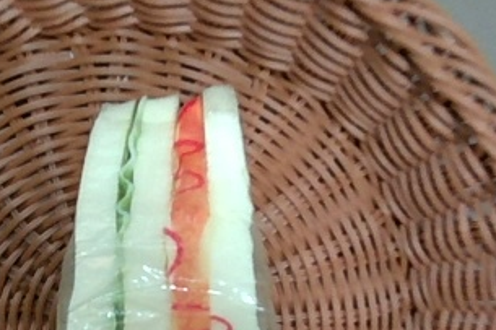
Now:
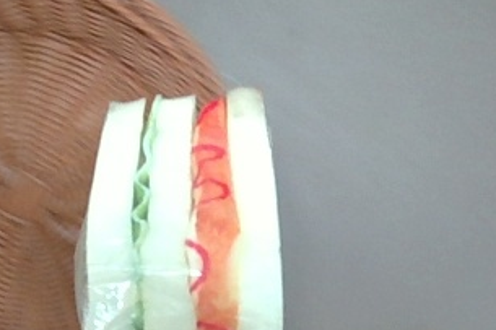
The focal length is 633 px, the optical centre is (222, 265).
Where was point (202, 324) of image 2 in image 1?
moved
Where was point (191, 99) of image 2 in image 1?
moved
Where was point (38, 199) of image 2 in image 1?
hidden
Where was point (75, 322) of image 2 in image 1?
out of view
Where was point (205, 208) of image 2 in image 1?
moved
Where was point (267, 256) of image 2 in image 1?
moved
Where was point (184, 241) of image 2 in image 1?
moved
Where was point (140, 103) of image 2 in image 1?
moved
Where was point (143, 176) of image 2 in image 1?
moved
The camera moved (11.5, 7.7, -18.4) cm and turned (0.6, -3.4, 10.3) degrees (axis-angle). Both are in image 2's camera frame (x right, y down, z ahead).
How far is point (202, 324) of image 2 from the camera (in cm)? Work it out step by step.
Match in image 1: it moved, so can't triangulate
Estimated depth ~ 13.6 cm
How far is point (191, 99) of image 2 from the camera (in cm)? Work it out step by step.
Match in image 1: it moved, so can't triangulate
Estimated depth ~ 17.5 cm
